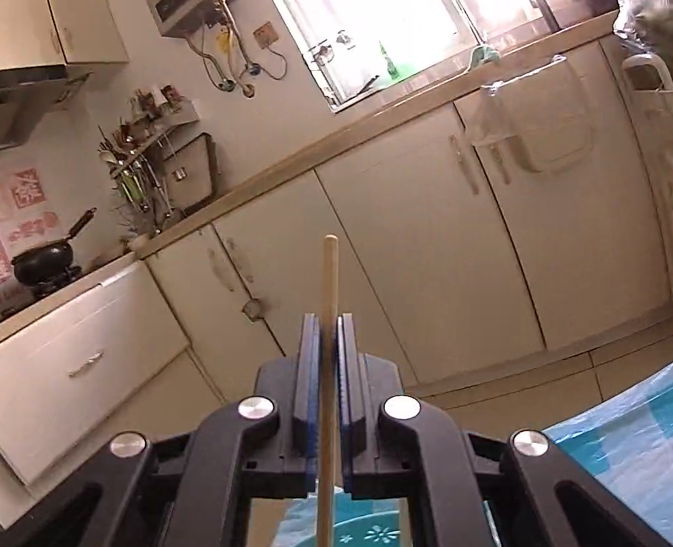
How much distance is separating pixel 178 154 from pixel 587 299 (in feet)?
5.217

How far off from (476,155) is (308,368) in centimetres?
83.3

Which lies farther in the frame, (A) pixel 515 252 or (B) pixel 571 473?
(A) pixel 515 252

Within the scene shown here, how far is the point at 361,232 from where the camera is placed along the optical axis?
992 mm

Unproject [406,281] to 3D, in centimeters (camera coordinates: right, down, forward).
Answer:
(17.2, 2.0, 100.3)

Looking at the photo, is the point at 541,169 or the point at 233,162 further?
the point at 233,162

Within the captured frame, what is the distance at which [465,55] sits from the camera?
3.958ft

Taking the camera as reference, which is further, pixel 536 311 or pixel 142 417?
pixel 142 417

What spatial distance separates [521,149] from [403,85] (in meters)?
0.747

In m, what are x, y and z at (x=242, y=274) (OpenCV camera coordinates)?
(-0.270, 0.005, 1.164)

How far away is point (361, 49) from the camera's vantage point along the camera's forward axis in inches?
53.05

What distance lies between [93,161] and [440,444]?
209.1cm

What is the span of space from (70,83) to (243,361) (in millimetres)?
1265

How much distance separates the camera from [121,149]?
5.342 feet

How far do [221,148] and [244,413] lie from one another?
5.539 feet

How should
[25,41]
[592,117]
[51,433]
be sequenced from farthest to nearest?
[25,41] > [51,433] > [592,117]

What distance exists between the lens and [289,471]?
2.77 inches

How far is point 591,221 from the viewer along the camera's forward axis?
0.781 metres

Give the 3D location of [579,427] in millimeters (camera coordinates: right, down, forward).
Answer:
(224, 149, 316)

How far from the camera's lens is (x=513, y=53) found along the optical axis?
2.307ft

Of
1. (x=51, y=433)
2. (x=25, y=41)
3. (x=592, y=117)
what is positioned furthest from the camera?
(x=25, y=41)

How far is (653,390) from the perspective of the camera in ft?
0.945

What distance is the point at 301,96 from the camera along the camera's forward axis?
4.705 feet
